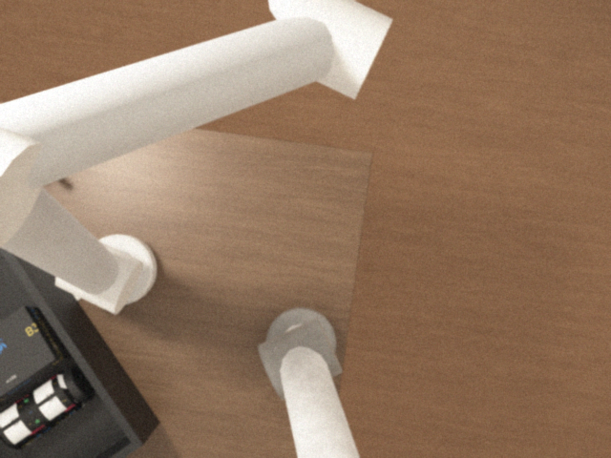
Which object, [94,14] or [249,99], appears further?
[94,14]

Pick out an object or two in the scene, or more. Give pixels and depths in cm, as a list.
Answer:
- jar (45, 407): 107.1 cm

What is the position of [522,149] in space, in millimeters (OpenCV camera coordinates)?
(602, -221, 2086)

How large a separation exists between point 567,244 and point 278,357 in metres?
1.372

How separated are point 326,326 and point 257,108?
43.48 inches

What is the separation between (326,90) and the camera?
2086 millimetres

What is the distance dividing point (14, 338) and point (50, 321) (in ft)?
0.282

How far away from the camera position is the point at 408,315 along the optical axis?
2.087m

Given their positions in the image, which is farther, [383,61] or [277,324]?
[383,61]

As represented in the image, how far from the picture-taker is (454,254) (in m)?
2.086

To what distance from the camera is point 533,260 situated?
2086 millimetres

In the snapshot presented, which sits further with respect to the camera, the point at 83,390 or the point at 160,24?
the point at 160,24

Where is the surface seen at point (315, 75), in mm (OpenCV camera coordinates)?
(9, -133, 652)

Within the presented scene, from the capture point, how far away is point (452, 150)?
6.843 ft

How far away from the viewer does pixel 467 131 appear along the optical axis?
2.086 m

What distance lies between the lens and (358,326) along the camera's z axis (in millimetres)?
2087

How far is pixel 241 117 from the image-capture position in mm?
2086

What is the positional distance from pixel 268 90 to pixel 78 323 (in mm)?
604
